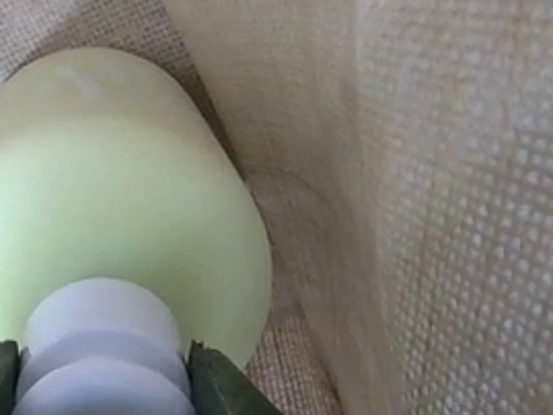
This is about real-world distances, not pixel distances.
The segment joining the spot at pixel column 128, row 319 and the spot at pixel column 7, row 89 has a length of 112 millimetres.
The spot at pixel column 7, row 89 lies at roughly 219 millimetres from the camera.
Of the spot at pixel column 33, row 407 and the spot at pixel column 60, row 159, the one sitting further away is the spot at pixel column 60, row 159.
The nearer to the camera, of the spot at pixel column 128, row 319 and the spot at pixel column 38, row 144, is the spot at pixel column 128, row 319.
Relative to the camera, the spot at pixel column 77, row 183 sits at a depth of 151 millimetres.
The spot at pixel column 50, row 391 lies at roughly 113 millimetres from the camera.
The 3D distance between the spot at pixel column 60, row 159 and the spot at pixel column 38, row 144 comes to 6 millimetres.
